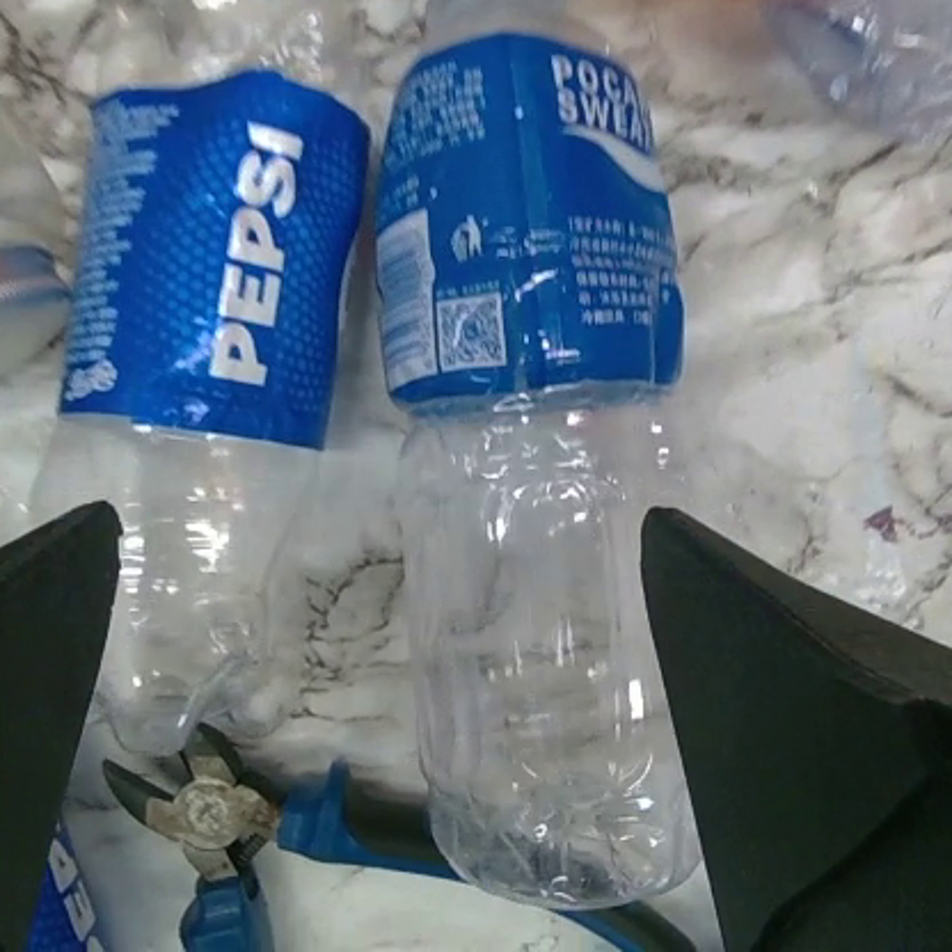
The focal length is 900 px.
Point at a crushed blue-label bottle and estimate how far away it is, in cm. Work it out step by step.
Position in the image: (527, 241)
Edges: (508, 34), (538, 390)
Size in the image = √((538 − 508)² + (390 − 34)²) = 357 px
Physical size ≈ 7.0 cm
Distance = focal length × physical size ÷ size in the image = 900 × 7.0 ÷ 357 = 17.6 cm
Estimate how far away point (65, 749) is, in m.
0.12
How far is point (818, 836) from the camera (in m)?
0.09
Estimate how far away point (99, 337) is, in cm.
18.3
